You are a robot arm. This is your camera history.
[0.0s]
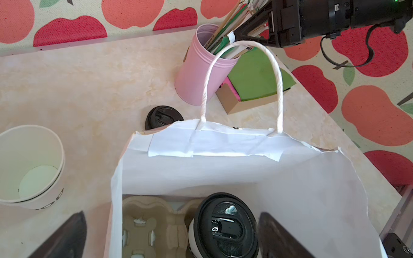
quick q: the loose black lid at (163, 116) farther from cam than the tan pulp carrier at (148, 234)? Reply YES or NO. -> YES.
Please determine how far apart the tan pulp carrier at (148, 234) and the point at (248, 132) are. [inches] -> 9.6 inches.
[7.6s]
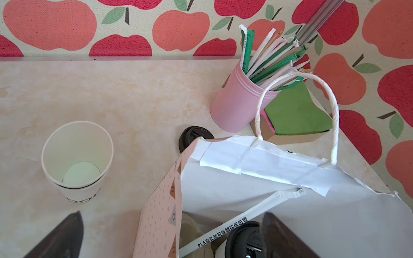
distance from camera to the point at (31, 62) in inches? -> 16.0 inches.
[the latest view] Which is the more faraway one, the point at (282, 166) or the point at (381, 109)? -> The point at (381, 109).
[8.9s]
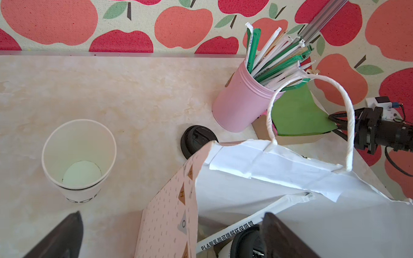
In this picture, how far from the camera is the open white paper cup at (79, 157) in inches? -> 12.6 inches.
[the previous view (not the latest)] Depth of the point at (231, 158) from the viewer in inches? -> 8.2 inches.
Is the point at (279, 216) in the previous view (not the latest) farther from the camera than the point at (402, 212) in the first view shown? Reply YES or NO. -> NO.
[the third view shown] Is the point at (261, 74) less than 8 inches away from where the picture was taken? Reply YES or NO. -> NO.
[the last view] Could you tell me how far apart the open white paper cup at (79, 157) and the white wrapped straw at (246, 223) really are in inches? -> 10.7 inches.
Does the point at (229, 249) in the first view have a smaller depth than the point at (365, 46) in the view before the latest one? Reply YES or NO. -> YES.
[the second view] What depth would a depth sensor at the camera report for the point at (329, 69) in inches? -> 33.1 inches.
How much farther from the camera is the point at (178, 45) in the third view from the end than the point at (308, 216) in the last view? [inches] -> 11.6 inches.
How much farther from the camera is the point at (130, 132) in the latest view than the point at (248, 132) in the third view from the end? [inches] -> 9.0 inches.
